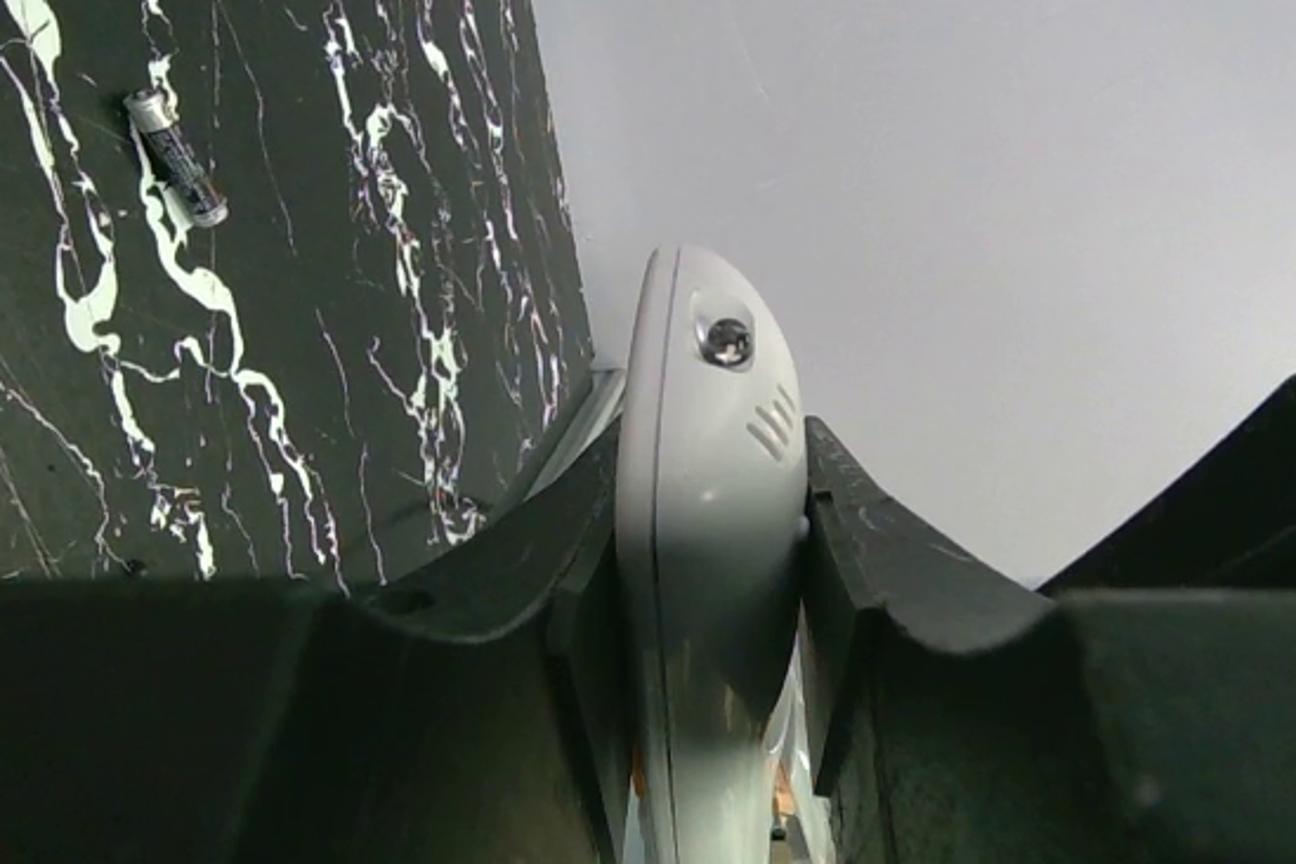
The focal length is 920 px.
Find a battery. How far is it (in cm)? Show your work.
Pixel: (152, 116)
Endpoints: (139, 93), (216, 225)
Size in the image = √((216 − 139)² + (225 − 93)²) = 153 px
Real size ≈ 4.3 cm
Depth = focal length × real size ÷ size in the image = 920 × 4.3 ÷ 153 = 25.9 cm
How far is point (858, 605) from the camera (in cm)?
7.4
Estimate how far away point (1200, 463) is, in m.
0.162
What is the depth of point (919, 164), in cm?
70.8
